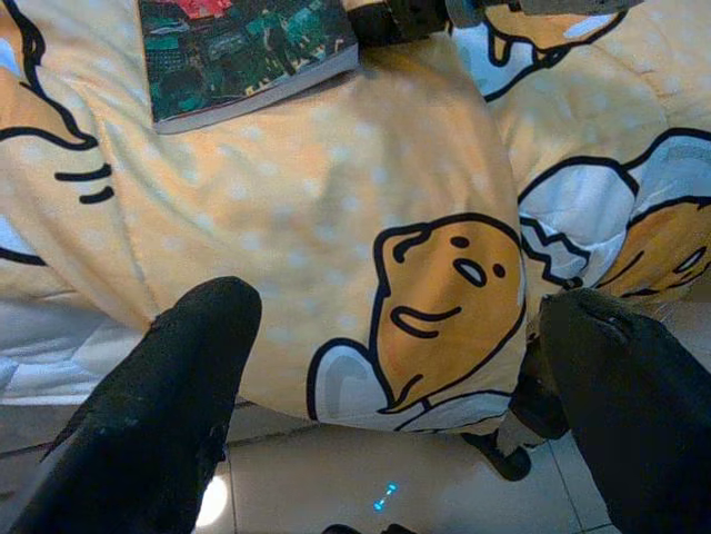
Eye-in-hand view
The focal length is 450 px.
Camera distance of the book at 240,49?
12.0 in.
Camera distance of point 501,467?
30.5 in.
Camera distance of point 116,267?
9.9 in.
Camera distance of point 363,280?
11.5 in.
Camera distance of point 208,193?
10.4 in.
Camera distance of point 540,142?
12.4 in.
